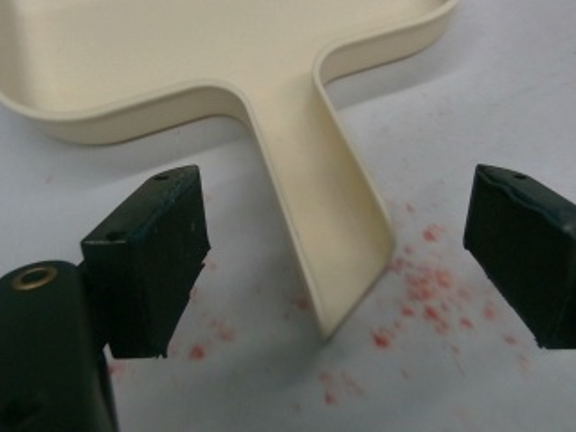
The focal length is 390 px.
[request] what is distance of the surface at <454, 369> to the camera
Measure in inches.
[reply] 4.2
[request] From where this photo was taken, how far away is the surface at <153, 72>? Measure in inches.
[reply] 6.1
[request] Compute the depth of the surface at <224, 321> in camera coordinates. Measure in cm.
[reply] 11.7
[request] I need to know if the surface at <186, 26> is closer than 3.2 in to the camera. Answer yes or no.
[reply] No.
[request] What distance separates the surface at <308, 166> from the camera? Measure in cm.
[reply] 13.5
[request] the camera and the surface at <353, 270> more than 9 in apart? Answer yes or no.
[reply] No.
